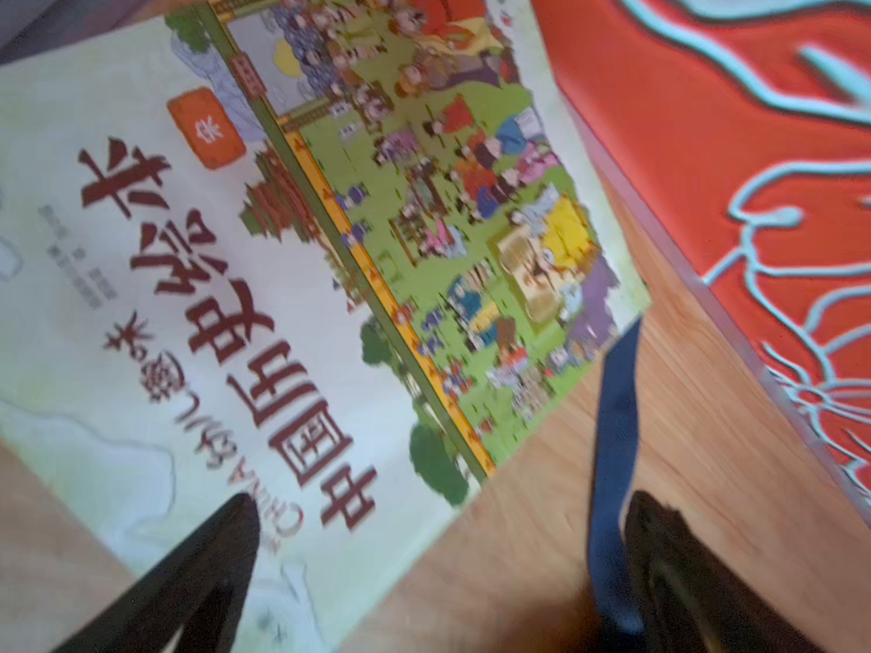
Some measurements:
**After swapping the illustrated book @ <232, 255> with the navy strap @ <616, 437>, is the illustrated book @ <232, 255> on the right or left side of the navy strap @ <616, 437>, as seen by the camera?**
right

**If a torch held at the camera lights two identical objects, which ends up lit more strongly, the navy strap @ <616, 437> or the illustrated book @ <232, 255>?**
the illustrated book

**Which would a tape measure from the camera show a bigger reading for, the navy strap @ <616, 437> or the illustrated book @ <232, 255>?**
the navy strap

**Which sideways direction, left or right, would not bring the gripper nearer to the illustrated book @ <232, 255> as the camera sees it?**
right

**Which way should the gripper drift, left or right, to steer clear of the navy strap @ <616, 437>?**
left

